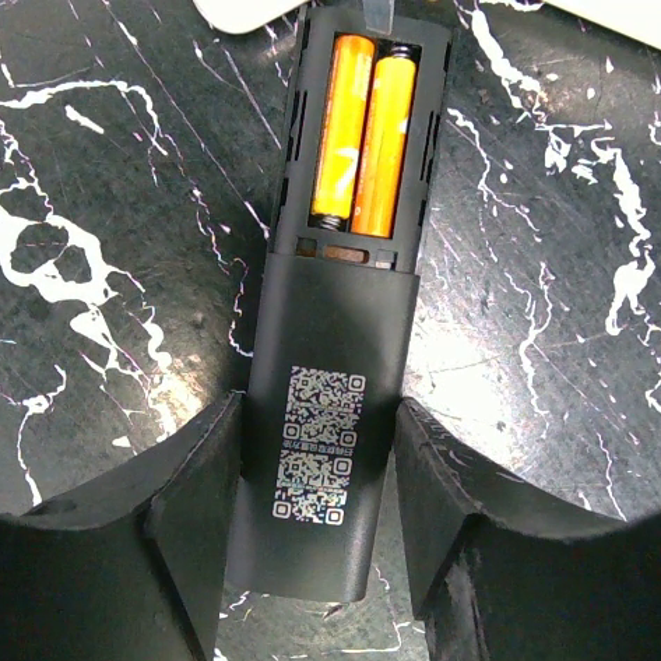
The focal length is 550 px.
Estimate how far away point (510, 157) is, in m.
0.15
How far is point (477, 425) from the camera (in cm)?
15.6
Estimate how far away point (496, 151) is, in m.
0.14
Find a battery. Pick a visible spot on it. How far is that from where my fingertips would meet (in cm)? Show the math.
Where the fingertips would meet: at (316, 411), depth ≈ 14.9 cm
Battery: at (354, 52), depth ≈ 12.9 cm
Ahead = object depth - fingertip depth = 12.9 - 14.9 = -2.0 cm
Right of the fingertips ≈ 0.9 cm
Down from the fingertips ≈ -8.8 cm
Total distance = sqrt(ahead^2 + right^2 + down^2) = sqrt((-2.0)^2 + 0.9^2 + (-8.8)^2) = 9.1 cm
